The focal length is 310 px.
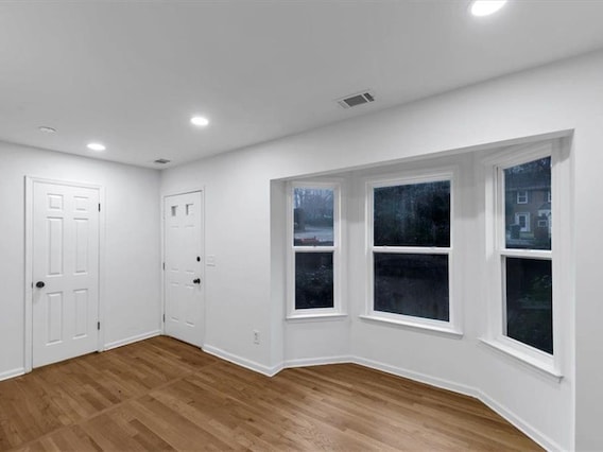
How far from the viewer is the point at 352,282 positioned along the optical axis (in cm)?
350

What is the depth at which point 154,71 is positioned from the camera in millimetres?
1892

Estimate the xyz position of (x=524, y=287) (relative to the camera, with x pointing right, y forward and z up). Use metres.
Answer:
(1.79, 2.47, -0.49)

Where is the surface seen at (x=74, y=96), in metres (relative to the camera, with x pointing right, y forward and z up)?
(-1.65, 2.20, 0.95)

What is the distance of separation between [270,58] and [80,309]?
3.86 metres

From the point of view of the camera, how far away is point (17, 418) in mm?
2481

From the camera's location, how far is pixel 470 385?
279 cm

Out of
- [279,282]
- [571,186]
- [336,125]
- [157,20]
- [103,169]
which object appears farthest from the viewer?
[103,169]

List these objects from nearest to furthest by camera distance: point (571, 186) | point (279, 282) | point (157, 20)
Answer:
point (157, 20), point (571, 186), point (279, 282)

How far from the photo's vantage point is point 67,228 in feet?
12.2

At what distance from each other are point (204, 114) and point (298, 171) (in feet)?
3.38

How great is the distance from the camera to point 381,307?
11.2 feet

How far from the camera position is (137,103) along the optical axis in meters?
2.35

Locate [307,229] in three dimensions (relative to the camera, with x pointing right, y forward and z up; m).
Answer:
(0.07, 3.58, -0.04)

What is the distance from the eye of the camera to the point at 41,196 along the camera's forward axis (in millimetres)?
3495

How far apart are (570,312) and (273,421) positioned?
2.23 meters

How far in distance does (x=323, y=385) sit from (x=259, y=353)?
796 millimetres

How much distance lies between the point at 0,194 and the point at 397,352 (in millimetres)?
4508

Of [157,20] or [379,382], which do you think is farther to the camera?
[379,382]

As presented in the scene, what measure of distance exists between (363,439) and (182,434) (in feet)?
4.42

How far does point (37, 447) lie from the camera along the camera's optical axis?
2140mm

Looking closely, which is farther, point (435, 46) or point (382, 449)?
point (382, 449)

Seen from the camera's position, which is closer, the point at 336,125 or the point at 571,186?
the point at 571,186
